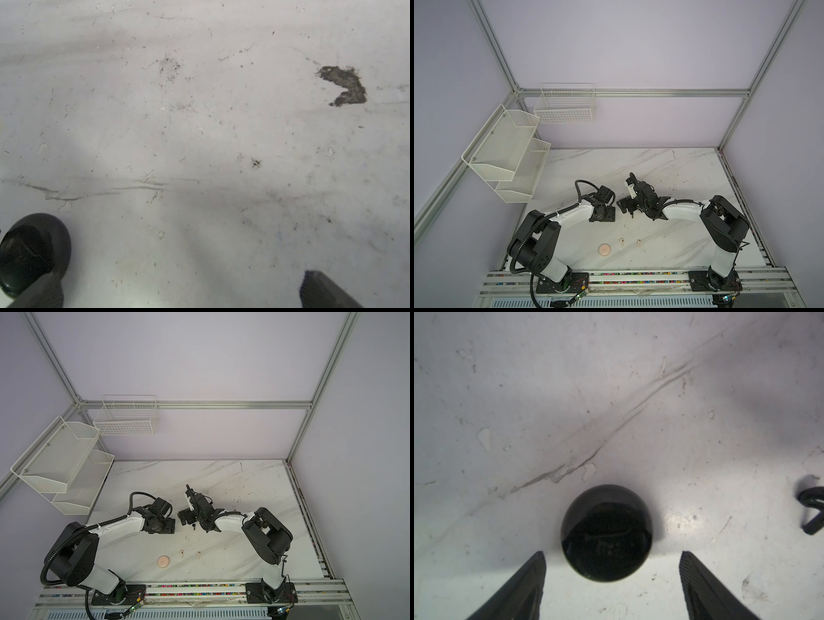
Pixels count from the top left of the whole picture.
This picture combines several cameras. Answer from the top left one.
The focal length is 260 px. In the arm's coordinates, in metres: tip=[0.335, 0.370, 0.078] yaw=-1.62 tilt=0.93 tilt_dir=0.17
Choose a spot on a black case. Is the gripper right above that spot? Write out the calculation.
Black case: pixel (32, 258)
Going straight down, the gripper lands at: (208, 281)
Error right in the image ≈ -0.106 m
Error up in the image ≈ 0.011 m
Image right, in the arm's axes = (cos(yaw), sin(yaw)) = (cos(-1.62), sin(-1.62)) = (-0.049, -0.999)
Image up, in the arm's axes = (-sin(yaw), cos(yaw)) = (0.999, -0.049)
Move = error right × image right + error up × image up = -0.106 × (-0.049, -0.999) + 0.011 × (0.999, -0.049) = (0.016, 0.105) m
New position = tip + move = (0.335, 0.370) + (0.016, 0.105) = (0.351, 0.475) m
Distance to move = √(0.016² + 0.105²) = 0.106 m
Lined up (within 0.02 m)? 0.106 ≥ 0.02, so no
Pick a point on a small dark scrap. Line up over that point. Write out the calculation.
Small dark scrap: pixel (356, 91)
Going straight down, the gripper lands at: (208, 281)
Error right in the image ≈ 0.098 m
Error up in the image ≈ 0.101 m
Image right, in the arm's axes = (cos(yaw), sin(yaw)) = (cos(-1.62), sin(-1.62)) = (-0.049, -0.999)
Image up, in the arm's axes = (-sin(yaw), cos(yaw)) = (0.999, -0.049)
Move = error right × image right + error up × image up = 0.098 × (-0.049, -0.999) + 0.101 × (0.999, -0.049) = (0.096, -0.103) m
New position = tip + move = (0.335, 0.370) + (0.096, -0.103) = (0.431, 0.267) m
Distance to move = √(0.096² + (-0.103)²) = 0.141 m
Lined up already (within 0.02 m)? 0.141 ≥ 0.02, so no
